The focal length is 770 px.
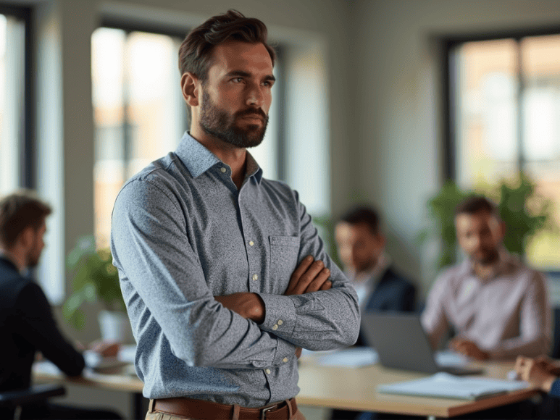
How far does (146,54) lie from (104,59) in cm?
36

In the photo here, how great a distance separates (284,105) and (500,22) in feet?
5.92

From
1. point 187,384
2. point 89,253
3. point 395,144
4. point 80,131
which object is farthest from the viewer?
point 395,144

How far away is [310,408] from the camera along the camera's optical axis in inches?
208

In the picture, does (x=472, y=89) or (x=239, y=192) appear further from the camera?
(x=472, y=89)

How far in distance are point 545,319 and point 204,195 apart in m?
2.35

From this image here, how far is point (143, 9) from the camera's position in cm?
495

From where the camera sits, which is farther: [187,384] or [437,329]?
[437,329]

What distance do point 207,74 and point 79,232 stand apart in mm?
2914

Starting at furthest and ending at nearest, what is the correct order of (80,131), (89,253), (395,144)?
(395,144)
(80,131)
(89,253)

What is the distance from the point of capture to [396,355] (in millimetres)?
3260

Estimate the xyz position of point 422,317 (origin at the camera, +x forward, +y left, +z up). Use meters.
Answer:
(4.25, -0.79, -0.60)

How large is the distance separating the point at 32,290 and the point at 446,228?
10.4 feet

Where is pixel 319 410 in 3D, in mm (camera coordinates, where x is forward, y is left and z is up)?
(5240, -268, -1374)

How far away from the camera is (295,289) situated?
77.3 inches

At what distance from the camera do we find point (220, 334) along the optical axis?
1.66 m

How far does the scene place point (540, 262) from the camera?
582 cm

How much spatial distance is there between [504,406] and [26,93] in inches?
128

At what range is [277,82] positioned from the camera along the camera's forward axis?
6.10 m

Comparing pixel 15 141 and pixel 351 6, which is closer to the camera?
pixel 15 141

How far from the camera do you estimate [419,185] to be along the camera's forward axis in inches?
237

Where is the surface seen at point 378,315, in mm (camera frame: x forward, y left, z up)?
(3195, -412, -441)

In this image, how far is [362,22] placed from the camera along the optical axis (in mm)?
6267
